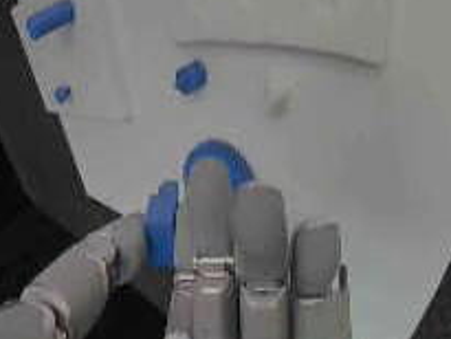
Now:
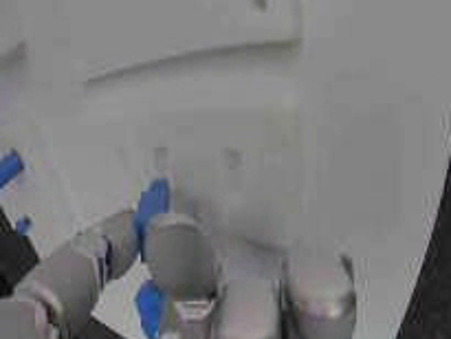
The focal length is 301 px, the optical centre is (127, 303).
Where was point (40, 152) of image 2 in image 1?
out of view
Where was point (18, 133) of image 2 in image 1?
out of view
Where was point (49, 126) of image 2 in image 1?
out of view
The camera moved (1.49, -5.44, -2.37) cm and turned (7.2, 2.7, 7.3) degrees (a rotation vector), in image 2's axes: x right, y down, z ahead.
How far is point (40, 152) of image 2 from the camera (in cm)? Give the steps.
Match in image 1: out of view, so can't triangulate
Estimated depth: about 20.5 cm
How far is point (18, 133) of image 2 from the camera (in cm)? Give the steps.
Match in image 1: out of view, so can't triangulate
Estimated depth: about 20.2 cm
